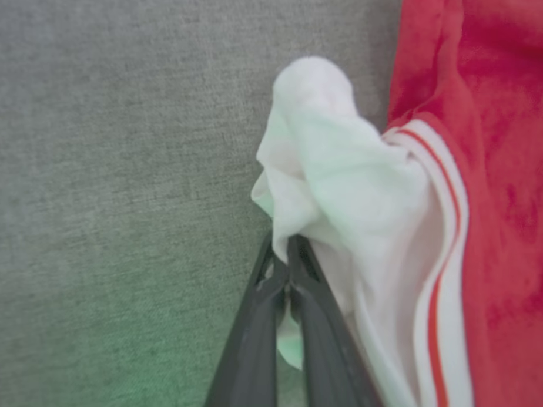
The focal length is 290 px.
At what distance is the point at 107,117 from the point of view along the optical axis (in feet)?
0.34

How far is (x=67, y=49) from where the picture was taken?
0.10 metres

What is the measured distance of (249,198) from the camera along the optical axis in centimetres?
10.5

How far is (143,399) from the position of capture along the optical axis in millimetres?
99

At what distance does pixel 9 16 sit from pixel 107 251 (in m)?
0.10

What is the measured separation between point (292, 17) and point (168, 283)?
11.0 centimetres

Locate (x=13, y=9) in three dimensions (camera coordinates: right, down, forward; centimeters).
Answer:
(-9.6, -7.2, 10.3)

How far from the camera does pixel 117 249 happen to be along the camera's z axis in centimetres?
10.0

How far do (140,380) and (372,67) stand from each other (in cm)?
14.2

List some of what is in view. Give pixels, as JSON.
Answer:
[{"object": "bunched white sleeve", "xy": [336, 167]}]

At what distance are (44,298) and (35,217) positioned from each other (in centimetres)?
2.7

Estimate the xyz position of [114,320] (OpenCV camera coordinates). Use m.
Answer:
(-0.052, 0.039, 0.098)

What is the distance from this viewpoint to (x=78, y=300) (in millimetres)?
97

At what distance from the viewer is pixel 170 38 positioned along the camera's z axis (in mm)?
106

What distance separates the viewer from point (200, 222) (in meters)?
0.10
